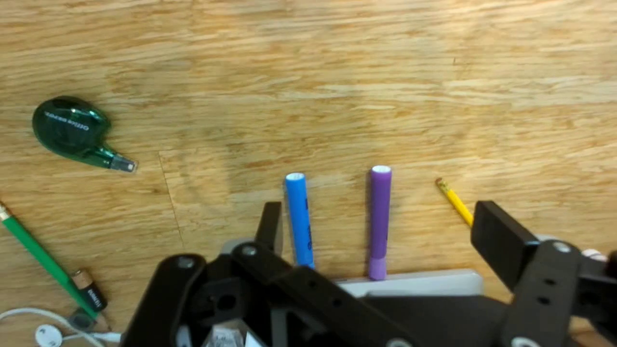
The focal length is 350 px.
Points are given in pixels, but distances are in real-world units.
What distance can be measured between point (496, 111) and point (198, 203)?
27.9 centimetres

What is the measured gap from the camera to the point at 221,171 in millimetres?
325

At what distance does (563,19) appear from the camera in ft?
0.902

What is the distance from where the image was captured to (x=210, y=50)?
285 millimetres

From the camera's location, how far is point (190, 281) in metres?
0.099

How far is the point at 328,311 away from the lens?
8.1 centimetres

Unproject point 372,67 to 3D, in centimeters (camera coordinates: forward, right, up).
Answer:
(28.9, 5.1, 8.9)

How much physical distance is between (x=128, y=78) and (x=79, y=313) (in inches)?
10.41

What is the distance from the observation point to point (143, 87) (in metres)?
0.296

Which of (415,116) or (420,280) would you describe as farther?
(420,280)

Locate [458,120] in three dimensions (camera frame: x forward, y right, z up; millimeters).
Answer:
(306, 127, 48)

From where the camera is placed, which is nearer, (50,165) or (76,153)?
(76,153)

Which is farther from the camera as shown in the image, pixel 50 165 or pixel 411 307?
pixel 50 165

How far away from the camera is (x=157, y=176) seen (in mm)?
326

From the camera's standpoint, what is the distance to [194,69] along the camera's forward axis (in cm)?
29.0

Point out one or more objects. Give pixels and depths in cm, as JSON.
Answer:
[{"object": "blue marker", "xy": [299, 217], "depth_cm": 32.2}, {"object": "green dispenser", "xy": [72, 128], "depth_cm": 28.6}, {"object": "green pencil", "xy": [41, 258], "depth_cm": 34.9}, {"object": "purple marker", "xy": [381, 207], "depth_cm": 32.1}, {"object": "grey slab", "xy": [434, 284], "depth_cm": 35.7}, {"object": "slanted yellow pencil", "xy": [458, 205], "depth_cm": 33.0}]

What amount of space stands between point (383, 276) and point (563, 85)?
23.1 centimetres
